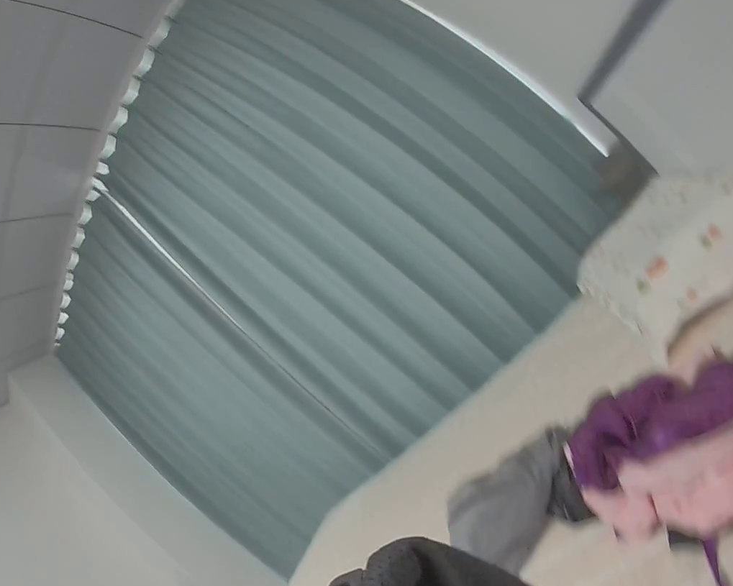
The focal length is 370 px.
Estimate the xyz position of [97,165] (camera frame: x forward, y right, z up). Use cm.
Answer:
(211.4, -171.1, 91.0)

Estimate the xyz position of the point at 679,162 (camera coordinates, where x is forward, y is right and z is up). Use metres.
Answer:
(0.814, 0.814, 0.393)

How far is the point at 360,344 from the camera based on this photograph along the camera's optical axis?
1.76 metres

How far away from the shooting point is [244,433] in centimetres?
209.2

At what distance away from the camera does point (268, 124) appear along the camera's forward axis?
1.73m

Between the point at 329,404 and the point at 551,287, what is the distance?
3.960 feet

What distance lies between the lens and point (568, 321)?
3.509ft

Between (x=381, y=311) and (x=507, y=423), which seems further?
(x=381, y=311)

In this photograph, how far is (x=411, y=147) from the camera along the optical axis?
5.103 feet

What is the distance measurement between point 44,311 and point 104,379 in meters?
0.73

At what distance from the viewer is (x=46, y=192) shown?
1.87 meters

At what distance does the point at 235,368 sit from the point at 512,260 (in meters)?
1.54

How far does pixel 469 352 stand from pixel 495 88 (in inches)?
43.71

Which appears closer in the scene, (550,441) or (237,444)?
(550,441)

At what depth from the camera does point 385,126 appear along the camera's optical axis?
5.166 feet

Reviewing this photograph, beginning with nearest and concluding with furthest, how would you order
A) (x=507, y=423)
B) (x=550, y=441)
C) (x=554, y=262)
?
(x=550, y=441) < (x=507, y=423) < (x=554, y=262)

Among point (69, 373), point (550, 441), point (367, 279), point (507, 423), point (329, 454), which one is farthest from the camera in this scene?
point (69, 373)

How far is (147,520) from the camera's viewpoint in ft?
6.97

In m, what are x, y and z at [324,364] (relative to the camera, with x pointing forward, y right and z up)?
(1.837, -0.210, -0.351)

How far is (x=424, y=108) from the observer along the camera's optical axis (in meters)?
1.52

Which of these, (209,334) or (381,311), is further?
(209,334)

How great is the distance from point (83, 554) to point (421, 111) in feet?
11.21

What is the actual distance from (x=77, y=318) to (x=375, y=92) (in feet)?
8.58
